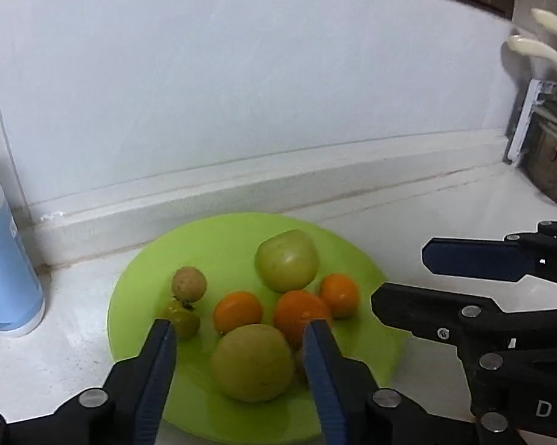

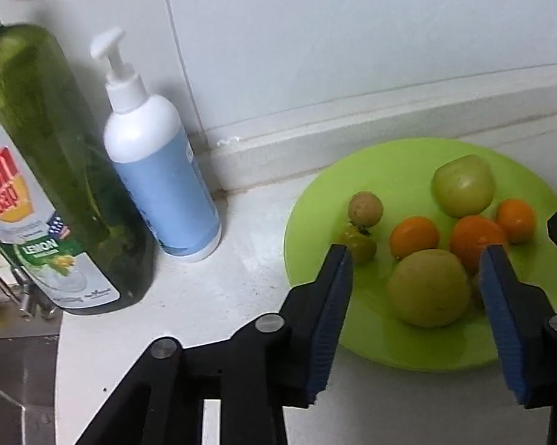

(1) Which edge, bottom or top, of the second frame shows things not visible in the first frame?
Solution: Bottom.
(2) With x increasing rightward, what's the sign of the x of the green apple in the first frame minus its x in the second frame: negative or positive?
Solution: Negative.
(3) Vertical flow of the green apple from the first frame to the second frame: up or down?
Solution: Up.
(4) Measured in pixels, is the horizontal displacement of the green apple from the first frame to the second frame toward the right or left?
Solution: Right.
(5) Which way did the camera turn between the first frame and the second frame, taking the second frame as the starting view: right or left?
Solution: Right.
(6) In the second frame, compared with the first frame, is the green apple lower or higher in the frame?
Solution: Higher.
